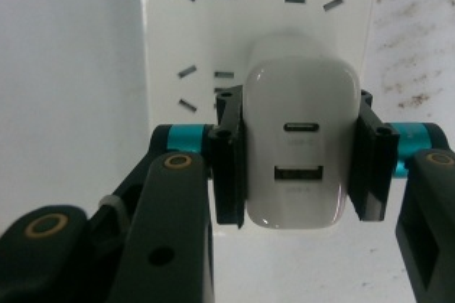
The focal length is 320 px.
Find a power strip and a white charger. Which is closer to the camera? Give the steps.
Power strip: pixel (224, 0), depth ≈ 11.4 cm
White charger: pixel (301, 93), depth ≈ 8.3 cm
Comparison: 8.3 < 11.4
Closer to the camera: white charger
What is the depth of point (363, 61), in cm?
12.3
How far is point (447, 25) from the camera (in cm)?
15.0
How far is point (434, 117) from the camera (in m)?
0.166
